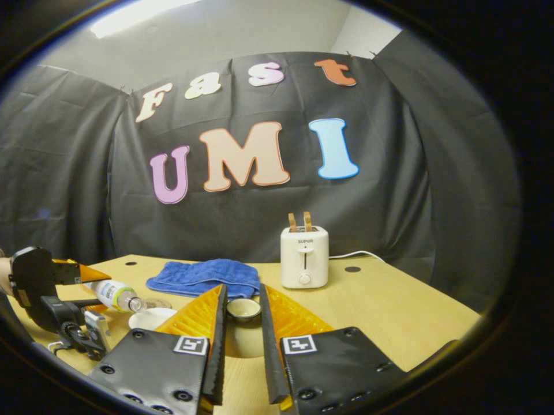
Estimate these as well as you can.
Work out how far the bottle @ <115, 294> is from the camera's viewpoint. In mm, please. Leave out the unit.
149
What's the 3D distance the white toaster @ <304, 256> to the coaster @ <159, 304>, in mm? Leave out the unit.
370
Report the point-to-point distance between the bottle @ <115, 294> and the teacup lid @ <243, 310>. In mm, please. Leave out the unit.
204
Of the teacup lid @ <243, 310> and the coaster @ <159, 304>, which has the smaller depth?
teacup lid
